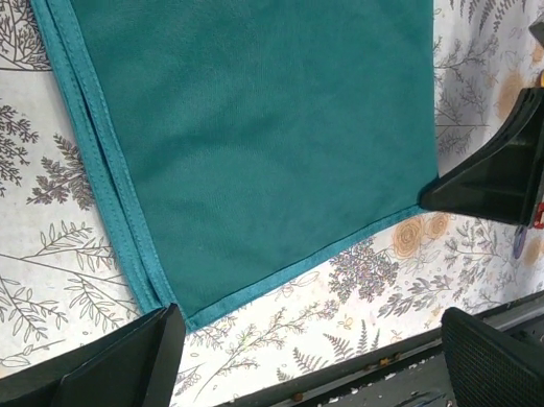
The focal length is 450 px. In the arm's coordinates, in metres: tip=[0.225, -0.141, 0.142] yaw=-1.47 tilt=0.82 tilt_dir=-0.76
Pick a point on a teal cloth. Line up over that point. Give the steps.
Teal cloth: pixel (250, 103)
Going straight down, the gripper lands at: (158, 221)
Error right in the image ≈ 0.060 m
Error up in the image ≈ 0.058 m
Image right, in the arm's axes = (cos(yaw), sin(yaw)) = (cos(-1.47), sin(-1.47)) = (0.101, -0.995)
Image up, in the arm's axes = (-sin(yaw), cos(yaw)) = (0.995, 0.101)
Move = error right * image right + error up * image up = 0.060 * (0.101, -0.995) + 0.058 * (0.995, 0.101) = (0.064, -0.054) m
Goal = tip + move = (0.225, -0.141) + (0.064, -0.054) = (0.289, -0.195) m
Distance to move = sqrt(0.064^2 + (-0.054)^2) = 0.084 m
Already lined up (within 0.02 m)? 0.084 >= 0.02, so no
